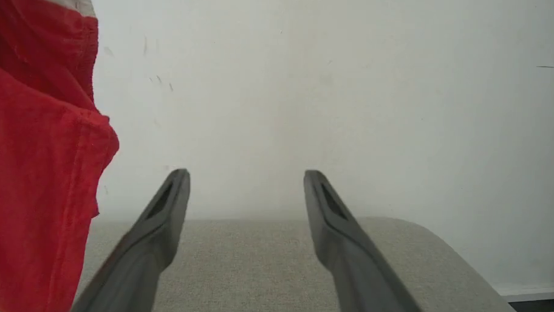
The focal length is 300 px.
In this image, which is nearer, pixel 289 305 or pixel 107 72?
pixel 289 305

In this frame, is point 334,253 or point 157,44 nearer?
point 334,253

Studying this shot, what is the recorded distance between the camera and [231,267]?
0.357 m

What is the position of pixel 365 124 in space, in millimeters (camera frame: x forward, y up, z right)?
(554, 56, 158)

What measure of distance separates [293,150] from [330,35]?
203 millimetres

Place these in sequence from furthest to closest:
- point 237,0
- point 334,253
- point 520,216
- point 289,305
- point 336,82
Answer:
point 520,216 → point 336,82 → point 237,0 → point 289,305 → point 334,253

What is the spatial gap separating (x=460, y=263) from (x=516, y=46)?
0.383 metres

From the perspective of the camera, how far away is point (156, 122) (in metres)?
0.526

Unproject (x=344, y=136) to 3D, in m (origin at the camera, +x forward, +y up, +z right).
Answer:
(0.558, 0.036, 0.122)

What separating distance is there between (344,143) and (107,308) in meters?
0.531

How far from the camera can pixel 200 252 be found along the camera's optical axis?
0.385 metres

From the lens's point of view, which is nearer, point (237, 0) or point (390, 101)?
point (237, 0)

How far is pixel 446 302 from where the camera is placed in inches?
13.16

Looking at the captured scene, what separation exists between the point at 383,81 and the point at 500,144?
266 millimetres

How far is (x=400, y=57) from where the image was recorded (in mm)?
521

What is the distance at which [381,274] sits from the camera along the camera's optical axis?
71 millimetres

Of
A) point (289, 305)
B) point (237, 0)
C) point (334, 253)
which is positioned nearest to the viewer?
point (334, 253)

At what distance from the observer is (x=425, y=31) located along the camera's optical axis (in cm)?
51.2

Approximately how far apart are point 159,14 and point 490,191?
69.5cm

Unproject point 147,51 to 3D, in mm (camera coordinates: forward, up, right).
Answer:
(485, 174, -215)

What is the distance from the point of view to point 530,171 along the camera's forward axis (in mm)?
612

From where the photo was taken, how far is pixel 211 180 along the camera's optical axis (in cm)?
57.2

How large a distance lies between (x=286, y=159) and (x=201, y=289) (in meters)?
0.302
